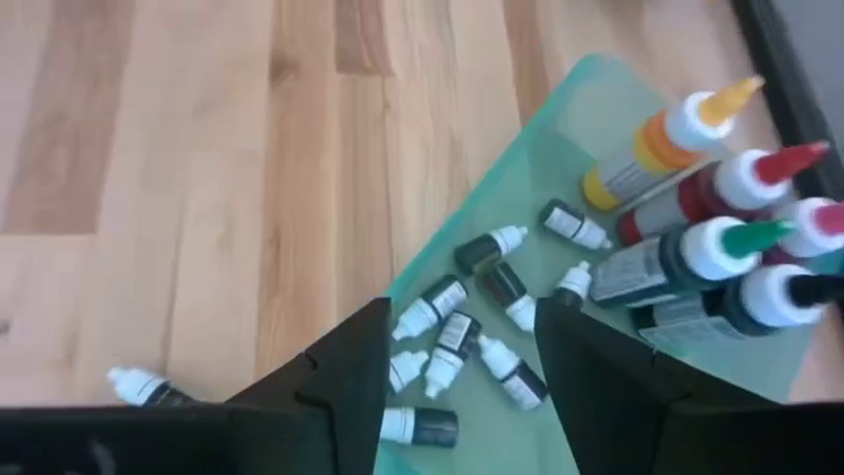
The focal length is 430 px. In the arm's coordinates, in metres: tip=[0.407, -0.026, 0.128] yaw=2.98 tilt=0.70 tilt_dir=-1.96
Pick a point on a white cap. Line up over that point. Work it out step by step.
White cap: pixel (772, 309)
Spot straight below the gripper: (393, 351)
Error right in the image ≈ 0.161 m
Error up in the image ≈ 0.015 m
Image right, in the arm's axes = (cos(yaw), sin(yaw)) = (cos(2.98), sin(2.98)) = (-0.987, 0.161)
Image up, in the arm's axes = (-sin(yaw), cos(yaw)) = (-0.161, -0.987)
Move = error right × image right + error up × image up = 0.161 × (-0.987, 0.161) + 0.015 × (-0.161, -0.987) = (-0.161, 0.011) m
Target = tip + move = (0.407, -0.026) + (-0.161, 0.011) = (0.246, -0.015) m
Distance to move = √((-0.161)² + 0.011²) = 0.161 m
Lined up to begin with (within 0.02 m)? 0.161 ≥ 0.02, so no
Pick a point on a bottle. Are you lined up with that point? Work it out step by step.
Bottle: pixel (681, 132)
Spot straight below the gripper: (393, 351)
Error right in the image ≈ 0.134 m
Error up in the image ≈ 0.105 m
Image right, in the arm's axes = (cos(yaw), sin(yaw)) = (cos(2.98), sin(2.98)) = (-0.987, 0.161)
Image up, in the arm's axes = (-sin(yaw), cos(yaw)) = (-0.161, -0.987)
Move = error right × image right + error up × image up = 0.134 × (-0.987, 0.161) + 0.105 × (-0.161, -0.987) = (-0.149, -0.082) m
Target = tip + move = (0.407, -0.026) + (-0.149, -0.082) = (0.258, -0.108) m
Distance to move = √((-0.149)² + (-0.082)²) = 0.170 m
Lined up (within 0.02 m)? 0.170 ≥ 0.02, so no
